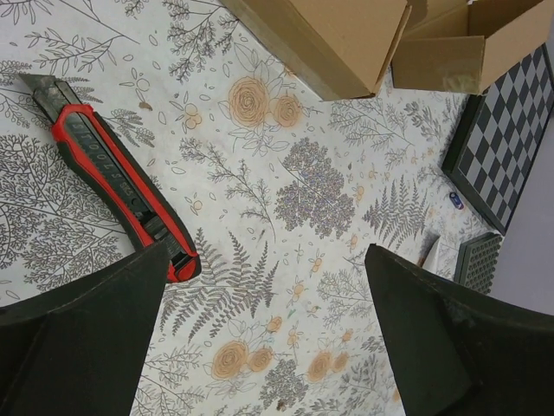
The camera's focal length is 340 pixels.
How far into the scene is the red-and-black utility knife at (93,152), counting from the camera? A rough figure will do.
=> Approx. 20 cm
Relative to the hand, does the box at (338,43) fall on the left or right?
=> Right
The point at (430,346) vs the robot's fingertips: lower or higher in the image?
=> Lower
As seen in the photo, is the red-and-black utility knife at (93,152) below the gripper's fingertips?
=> No
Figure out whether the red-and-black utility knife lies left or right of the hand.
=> Left
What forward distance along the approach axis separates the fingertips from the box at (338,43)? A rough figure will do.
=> Approx. 17 cm
